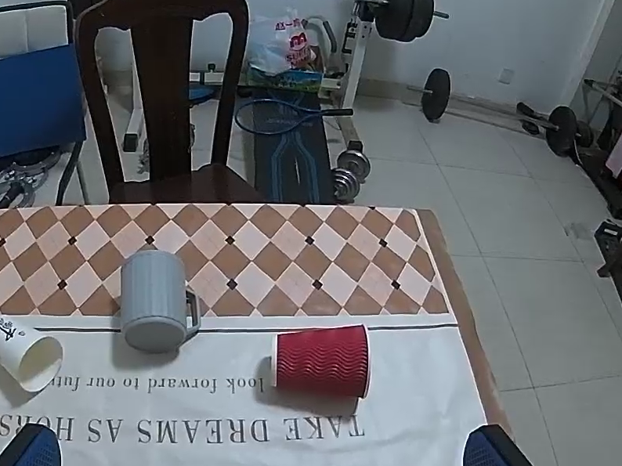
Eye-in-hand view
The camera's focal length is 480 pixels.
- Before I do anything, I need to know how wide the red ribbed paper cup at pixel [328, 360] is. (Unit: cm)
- 7.2 centimeters
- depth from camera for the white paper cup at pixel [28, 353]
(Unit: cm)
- 49.2 centimeters
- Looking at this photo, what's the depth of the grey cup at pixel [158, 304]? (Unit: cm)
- 52.8 centimeters
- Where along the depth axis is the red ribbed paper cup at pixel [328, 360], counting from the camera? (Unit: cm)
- 51.1 centimeters
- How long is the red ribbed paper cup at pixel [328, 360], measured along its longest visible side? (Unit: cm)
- 10.3 centimeters
